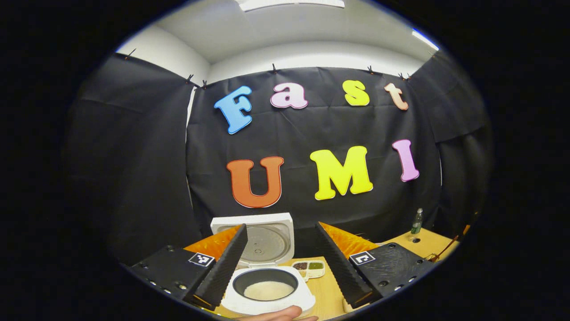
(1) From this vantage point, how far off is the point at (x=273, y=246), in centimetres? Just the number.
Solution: 33.8
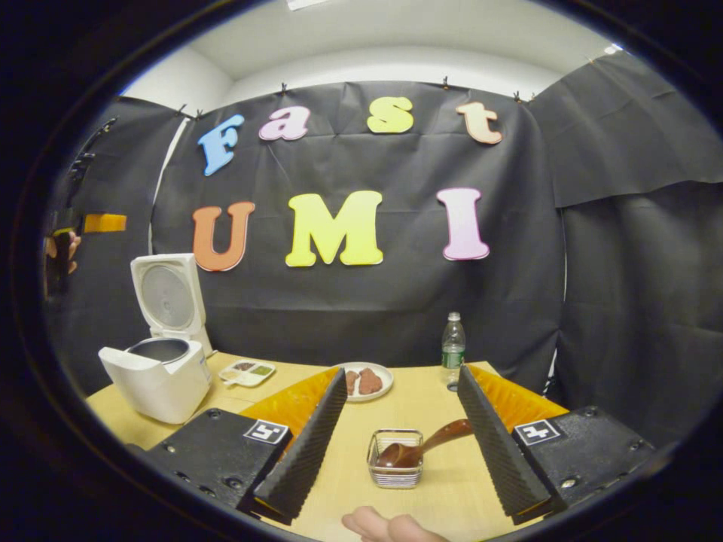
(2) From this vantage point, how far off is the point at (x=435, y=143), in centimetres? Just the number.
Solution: 80.8
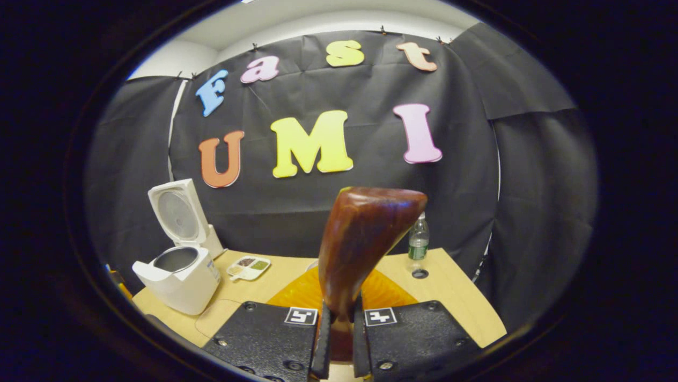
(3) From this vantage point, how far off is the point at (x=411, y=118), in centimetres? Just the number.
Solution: 62.5
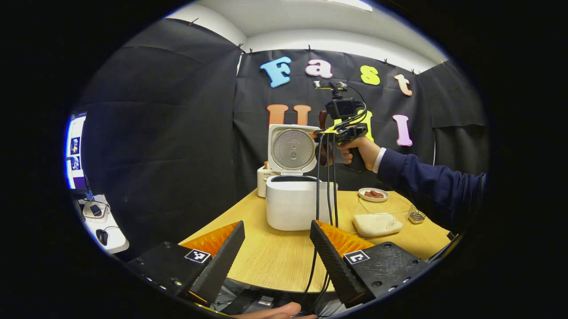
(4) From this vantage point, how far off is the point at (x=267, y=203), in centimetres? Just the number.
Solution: 37.9
